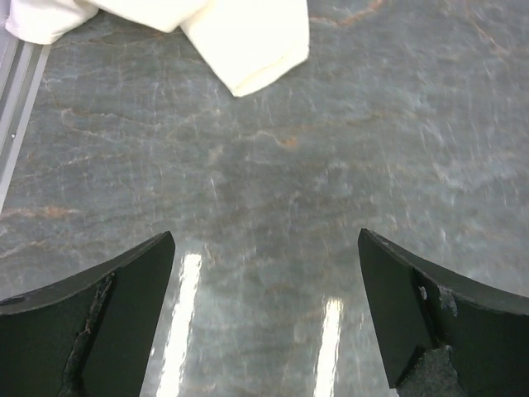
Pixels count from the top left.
(1) In this image, how far are the gripper's fingertips from the white garment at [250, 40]?
[a] 6.4 inches
[b] 10.2 inches
Solution: b
